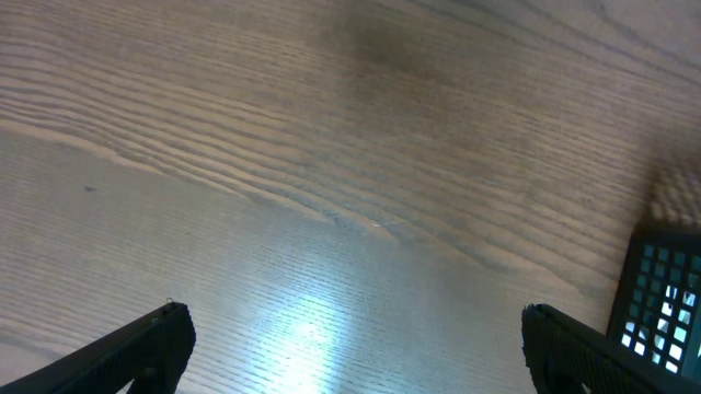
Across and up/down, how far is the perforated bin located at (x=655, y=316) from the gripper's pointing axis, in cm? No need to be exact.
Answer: Right 24 centimetres, down 13 centimetres.
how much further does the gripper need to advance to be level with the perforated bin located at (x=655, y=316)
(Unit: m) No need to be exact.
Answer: Around 0.13 metres.
